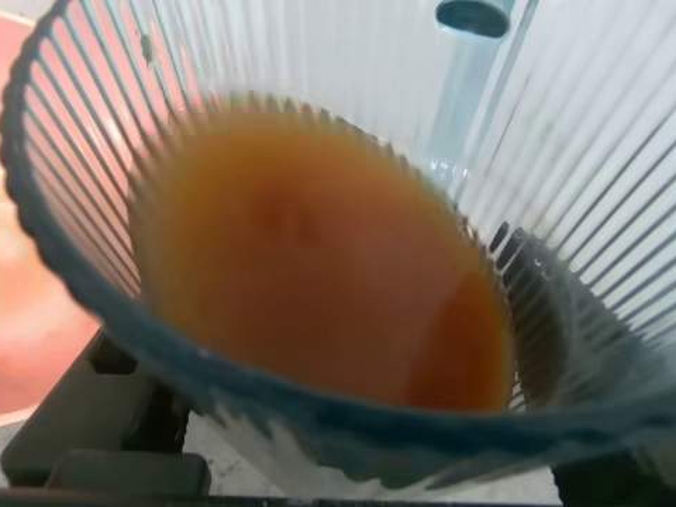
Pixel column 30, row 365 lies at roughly 6 inches from the camera.
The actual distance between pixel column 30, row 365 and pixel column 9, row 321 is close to 1 inch.
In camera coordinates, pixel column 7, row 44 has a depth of 6 inches.
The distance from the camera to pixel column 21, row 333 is 7 inches.
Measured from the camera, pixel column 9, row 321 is 7 inches away.
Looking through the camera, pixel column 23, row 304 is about 7 inches away.
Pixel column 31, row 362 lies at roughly 6 inches from the camera.
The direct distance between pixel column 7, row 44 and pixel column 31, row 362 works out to 5 inches.
